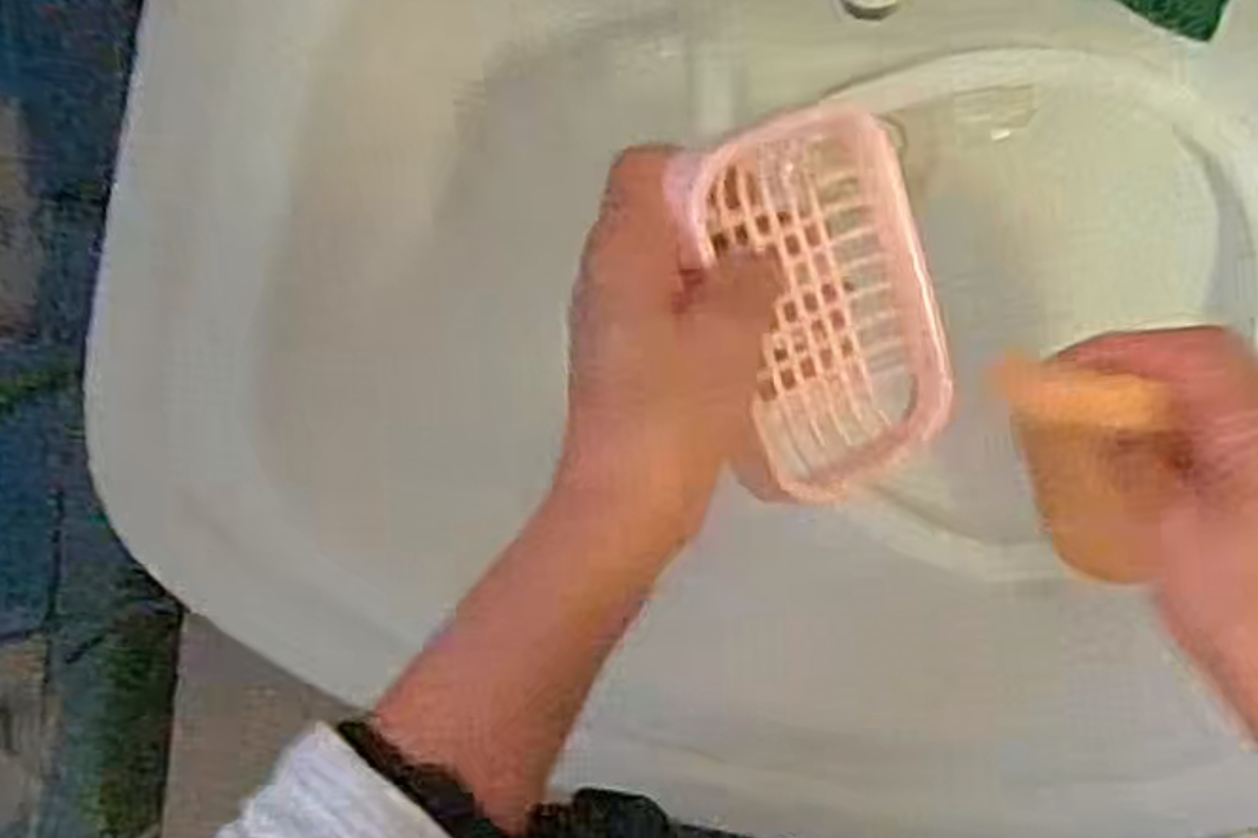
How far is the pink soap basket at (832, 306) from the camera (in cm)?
42.9
